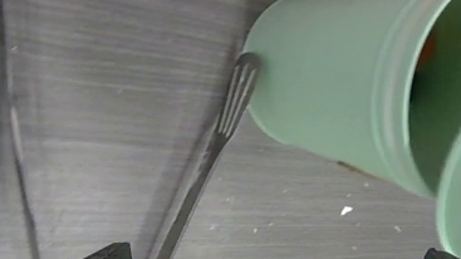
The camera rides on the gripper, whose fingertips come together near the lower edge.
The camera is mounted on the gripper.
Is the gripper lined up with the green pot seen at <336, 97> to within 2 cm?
No.
